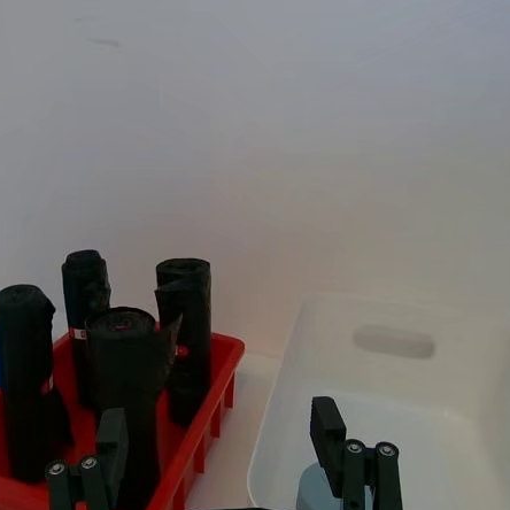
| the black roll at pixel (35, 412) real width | 3.6 cm |
